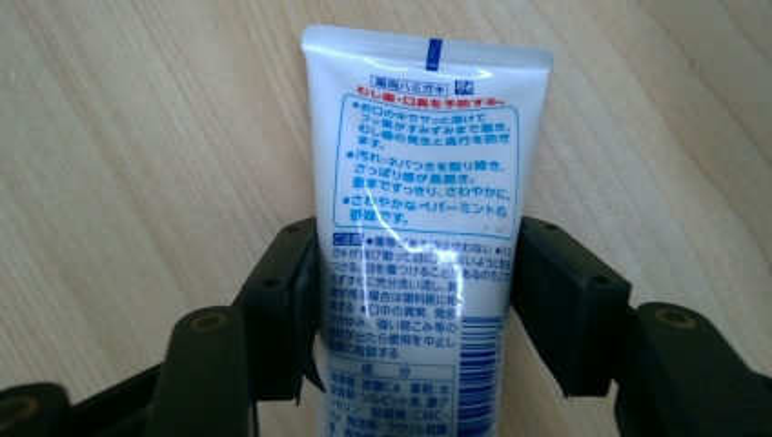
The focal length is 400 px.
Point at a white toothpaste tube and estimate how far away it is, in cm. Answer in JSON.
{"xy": [423, 164], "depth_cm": 7.9}
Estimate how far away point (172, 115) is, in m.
0.106
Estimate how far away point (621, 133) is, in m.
0.107
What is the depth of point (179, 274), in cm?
10.8
